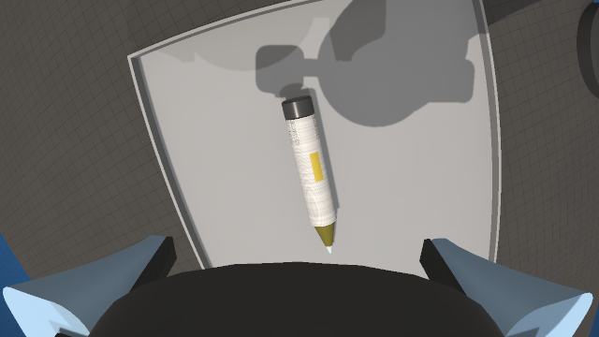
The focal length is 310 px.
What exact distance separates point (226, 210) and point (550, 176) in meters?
0.27

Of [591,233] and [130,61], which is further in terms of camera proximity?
[591,233]

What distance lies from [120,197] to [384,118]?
0.21 m

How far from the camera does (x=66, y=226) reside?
0.23 meters

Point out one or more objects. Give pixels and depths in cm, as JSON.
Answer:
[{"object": "tray", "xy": [373, 124], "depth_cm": 19.6}, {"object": "marker", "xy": [311, 166], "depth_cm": 18.7}]

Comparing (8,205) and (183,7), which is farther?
(8,205)

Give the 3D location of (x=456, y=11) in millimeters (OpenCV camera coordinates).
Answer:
(104, -104, 170)

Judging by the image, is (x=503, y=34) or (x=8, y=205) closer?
(x=503, y=34)

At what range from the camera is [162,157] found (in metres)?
0.20

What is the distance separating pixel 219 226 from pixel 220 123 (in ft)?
0.25

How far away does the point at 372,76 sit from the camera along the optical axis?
0.612 ft

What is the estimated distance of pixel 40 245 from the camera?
0.24m

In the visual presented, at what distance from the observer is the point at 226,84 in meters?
0.19

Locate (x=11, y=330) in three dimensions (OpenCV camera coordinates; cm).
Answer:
(-219.7, 124.0, 141.0)

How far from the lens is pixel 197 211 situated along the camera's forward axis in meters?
0.22

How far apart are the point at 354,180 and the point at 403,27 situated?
0.349ft

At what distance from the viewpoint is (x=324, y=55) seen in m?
0.18

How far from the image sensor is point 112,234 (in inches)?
9.16
